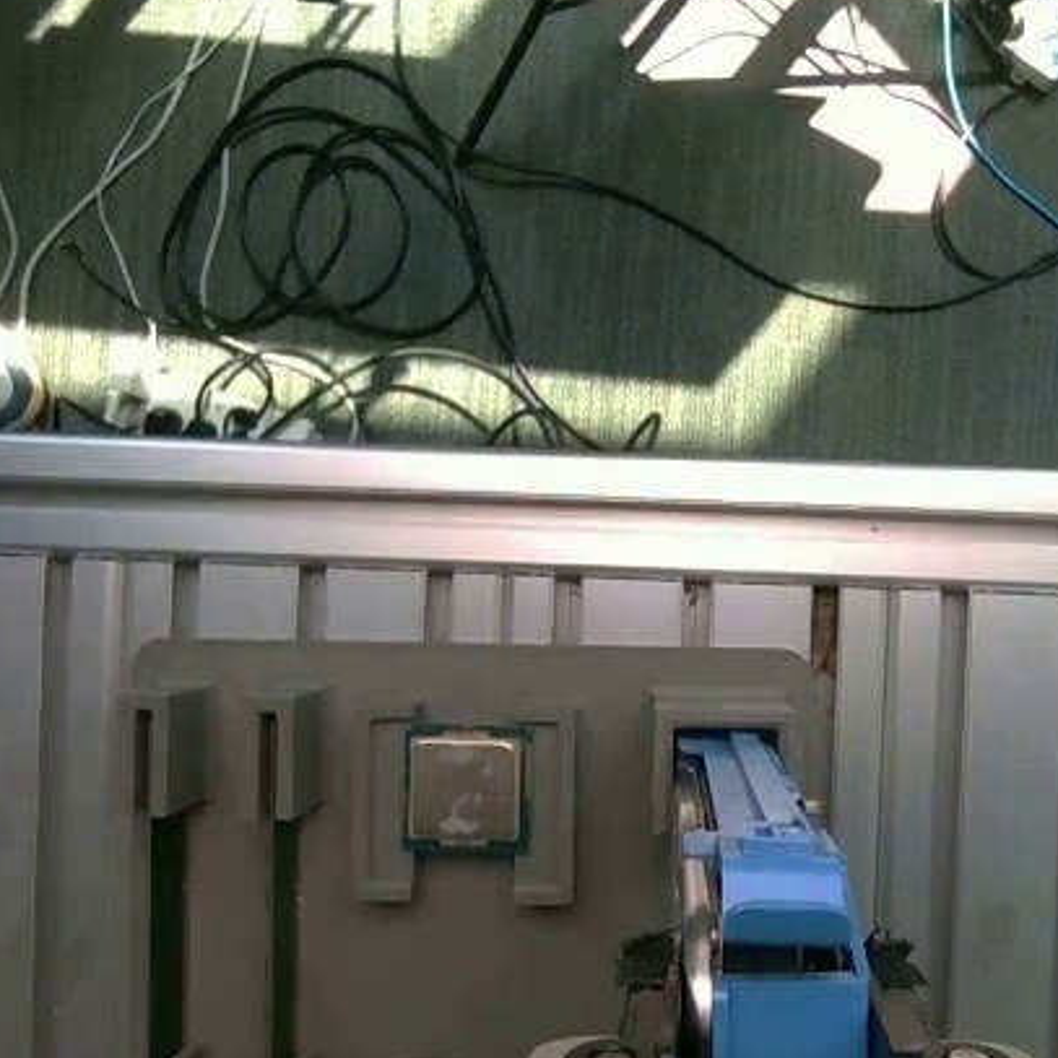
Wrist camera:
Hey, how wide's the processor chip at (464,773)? 3.4 cm
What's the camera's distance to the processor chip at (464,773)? 29.7 cm
